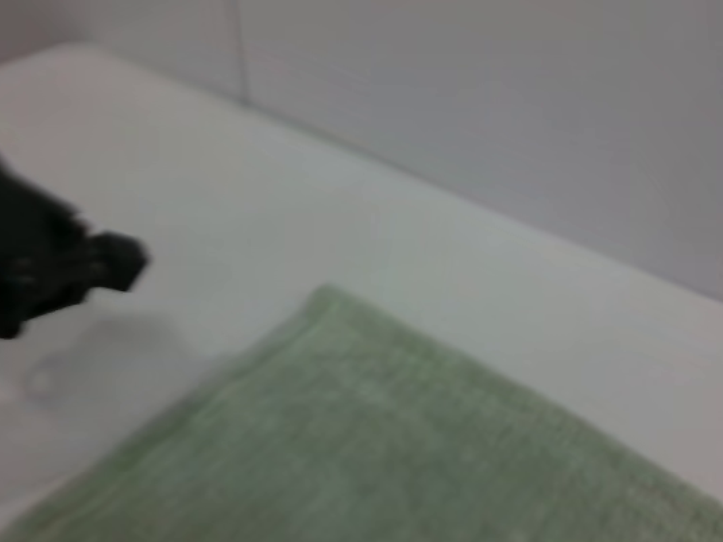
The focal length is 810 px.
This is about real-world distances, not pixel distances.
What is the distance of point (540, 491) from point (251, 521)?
0.383 feet

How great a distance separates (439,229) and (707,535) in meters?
0.231

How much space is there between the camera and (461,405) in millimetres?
370

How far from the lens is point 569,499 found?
12.95 inches

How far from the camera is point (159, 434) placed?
1.167ft

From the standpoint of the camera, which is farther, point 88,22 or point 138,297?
point 88,22

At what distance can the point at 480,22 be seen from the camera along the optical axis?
1.450 feet

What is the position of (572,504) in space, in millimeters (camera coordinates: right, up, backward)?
(85, -94, -327)

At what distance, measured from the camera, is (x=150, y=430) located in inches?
14.09

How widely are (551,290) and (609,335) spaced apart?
1.67 inches

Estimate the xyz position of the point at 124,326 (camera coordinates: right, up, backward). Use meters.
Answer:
(-0.118, -0.028, -0.413)

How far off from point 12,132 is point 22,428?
0.290m

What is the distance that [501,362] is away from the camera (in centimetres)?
39.3

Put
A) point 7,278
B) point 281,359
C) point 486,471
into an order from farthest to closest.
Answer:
1. point 281,359
2. point 486,471
3. point 7,278

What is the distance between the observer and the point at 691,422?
0.364 m

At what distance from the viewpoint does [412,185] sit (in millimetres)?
526

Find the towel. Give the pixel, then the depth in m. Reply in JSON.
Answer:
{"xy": [412, 480], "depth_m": 0.336}

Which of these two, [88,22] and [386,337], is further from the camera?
[88,22]
